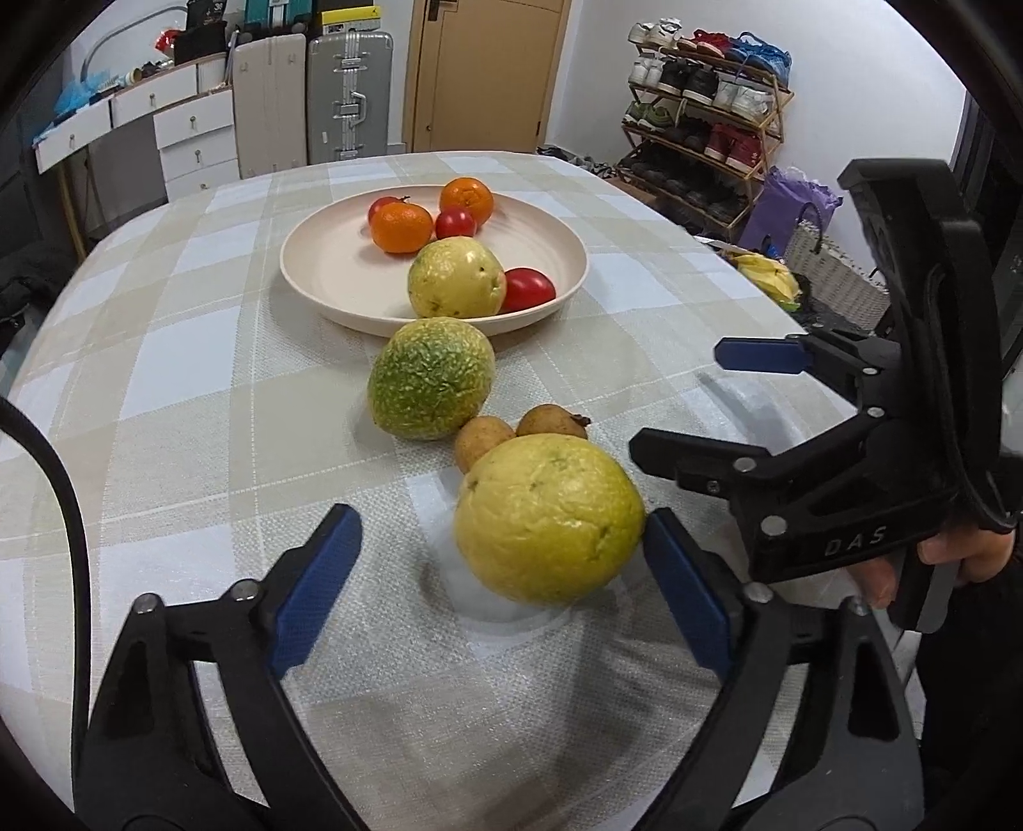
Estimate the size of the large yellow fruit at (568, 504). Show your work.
Real size ≈ 4.9 cm
Edge pixels: (467, 563), (625, 472)
Size in the image = √((625 - 467)² + (563 - 472)²) = 182 px
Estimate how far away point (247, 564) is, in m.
0.110
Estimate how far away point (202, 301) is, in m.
0.202
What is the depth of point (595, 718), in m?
0.093
